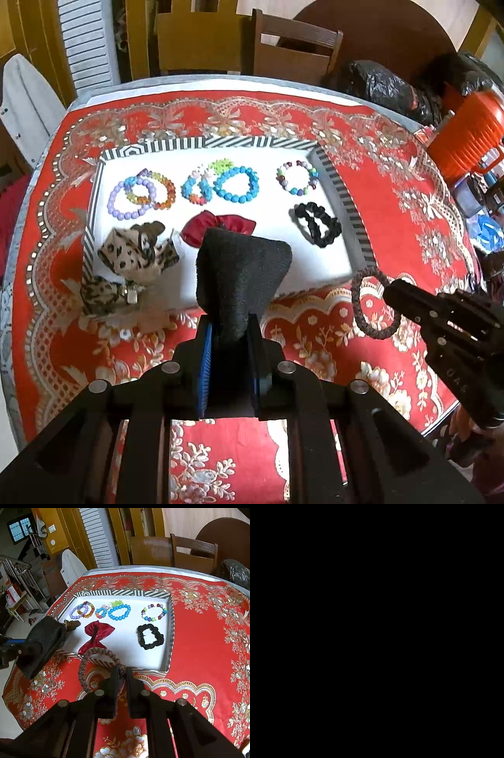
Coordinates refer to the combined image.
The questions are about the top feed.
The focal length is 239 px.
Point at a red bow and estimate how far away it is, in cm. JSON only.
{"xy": [191, 233], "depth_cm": 26.5}
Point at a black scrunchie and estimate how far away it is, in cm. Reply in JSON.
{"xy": [319, 225], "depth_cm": 27.8}
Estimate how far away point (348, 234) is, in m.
0.295
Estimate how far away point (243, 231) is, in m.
0.270
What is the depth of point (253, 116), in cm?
39.2
